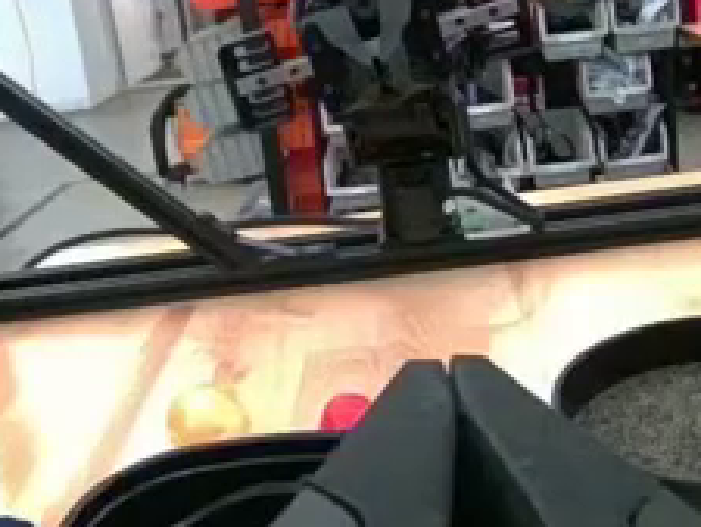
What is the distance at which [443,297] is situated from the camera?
2.247 ft

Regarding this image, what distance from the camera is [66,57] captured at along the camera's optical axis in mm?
4907

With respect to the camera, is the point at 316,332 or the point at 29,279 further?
the point at 29,279

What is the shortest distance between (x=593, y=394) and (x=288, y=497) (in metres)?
0.146

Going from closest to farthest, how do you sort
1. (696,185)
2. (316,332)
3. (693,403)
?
(693,403), (316,332), (696,185)

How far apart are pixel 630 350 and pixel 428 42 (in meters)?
0.257

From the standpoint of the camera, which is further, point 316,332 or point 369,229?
point 369,229

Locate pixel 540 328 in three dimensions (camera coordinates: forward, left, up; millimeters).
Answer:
(615, -115, -39)

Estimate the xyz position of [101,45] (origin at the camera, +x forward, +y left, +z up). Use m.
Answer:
(4.956, 1.239, 1.086)

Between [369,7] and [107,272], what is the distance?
335 millimetres

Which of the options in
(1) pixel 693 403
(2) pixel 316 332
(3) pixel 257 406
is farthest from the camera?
(2) pixel 316 332

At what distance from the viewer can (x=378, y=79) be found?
55.0 centimetres

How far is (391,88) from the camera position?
1.813ft

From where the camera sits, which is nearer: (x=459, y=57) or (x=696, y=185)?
(x=459, y=57)

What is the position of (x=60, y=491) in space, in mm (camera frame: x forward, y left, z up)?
(517, 148, -115)

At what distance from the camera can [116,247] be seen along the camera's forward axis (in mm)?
864

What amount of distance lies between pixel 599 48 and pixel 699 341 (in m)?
1.947

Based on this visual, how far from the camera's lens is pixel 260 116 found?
1.986ft

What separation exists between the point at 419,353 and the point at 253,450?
0.183 metres

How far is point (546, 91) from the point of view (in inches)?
91.91

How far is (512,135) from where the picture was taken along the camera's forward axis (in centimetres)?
226.6

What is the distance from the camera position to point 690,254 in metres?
0.693

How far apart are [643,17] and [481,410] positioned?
7.452 feet
